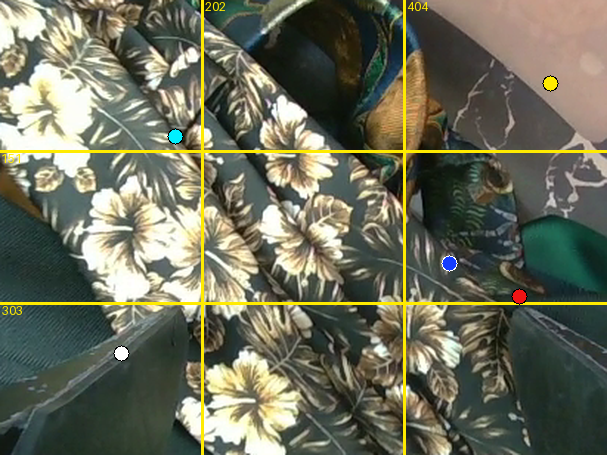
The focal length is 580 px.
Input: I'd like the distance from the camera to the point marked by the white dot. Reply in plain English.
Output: Close to 11.6 cm.
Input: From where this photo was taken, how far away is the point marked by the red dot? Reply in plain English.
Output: Maybe 15.9 cm.
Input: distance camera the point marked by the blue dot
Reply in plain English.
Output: 14.8 cm, roughly.
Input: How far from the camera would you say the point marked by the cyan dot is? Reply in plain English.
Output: Close to 16.2 cm.
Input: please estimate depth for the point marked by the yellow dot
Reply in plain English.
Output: Around 15.8 cm.
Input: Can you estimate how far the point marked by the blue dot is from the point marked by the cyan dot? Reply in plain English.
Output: About 8.2 cm apart.
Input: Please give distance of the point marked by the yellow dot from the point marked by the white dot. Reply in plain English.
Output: 13.1 cm
